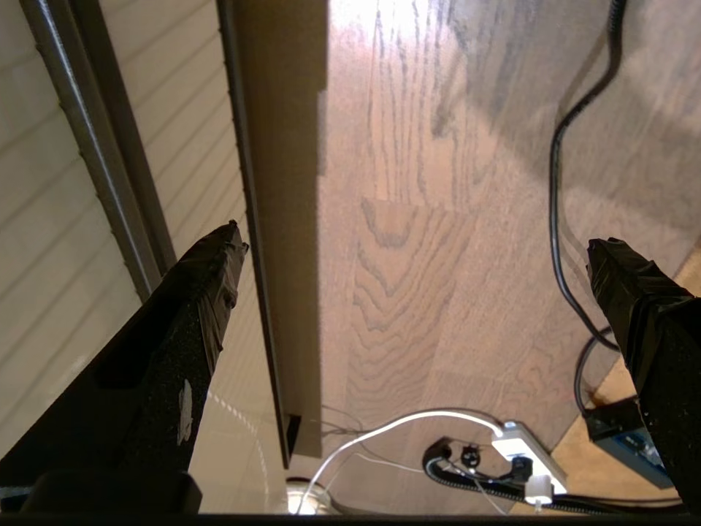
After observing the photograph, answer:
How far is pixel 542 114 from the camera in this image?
0.431 metres

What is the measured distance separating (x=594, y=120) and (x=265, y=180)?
13.25 inches

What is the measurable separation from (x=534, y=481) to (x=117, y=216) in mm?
846

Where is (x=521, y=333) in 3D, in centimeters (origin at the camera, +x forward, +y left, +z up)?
(64.8, -23.6, -9.7)

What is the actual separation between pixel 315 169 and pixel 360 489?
87.9 cm

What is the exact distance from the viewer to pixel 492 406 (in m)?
0.786

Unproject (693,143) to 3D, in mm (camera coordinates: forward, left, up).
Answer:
(426, -318, 111)

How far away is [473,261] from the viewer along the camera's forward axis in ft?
1.869

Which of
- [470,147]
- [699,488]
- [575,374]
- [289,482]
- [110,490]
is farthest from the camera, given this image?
[289,482]

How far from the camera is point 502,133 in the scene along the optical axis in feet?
1.477

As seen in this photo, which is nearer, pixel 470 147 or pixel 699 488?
pixel 699 488

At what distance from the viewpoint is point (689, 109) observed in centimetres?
40.6

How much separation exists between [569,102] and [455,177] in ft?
0.416

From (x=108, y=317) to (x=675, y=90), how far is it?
0.464 m

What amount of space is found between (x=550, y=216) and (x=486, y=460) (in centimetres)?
60.7

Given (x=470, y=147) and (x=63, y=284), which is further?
(x=470, y=147)

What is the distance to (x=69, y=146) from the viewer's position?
0.196m

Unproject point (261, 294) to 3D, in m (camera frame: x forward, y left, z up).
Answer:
(0.524, 0.096, -0.033)

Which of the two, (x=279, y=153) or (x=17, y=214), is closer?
(x=17, y=214)

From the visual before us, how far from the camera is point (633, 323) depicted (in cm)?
11.2

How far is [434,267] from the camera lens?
0.588m

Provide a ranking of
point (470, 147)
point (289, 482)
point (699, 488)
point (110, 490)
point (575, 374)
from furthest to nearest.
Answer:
1. point (289, 482)
2. point (575, 374)
3. point (470, 147)
4. point (699, 488)
5. point (110, 490)

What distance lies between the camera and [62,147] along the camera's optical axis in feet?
0.632
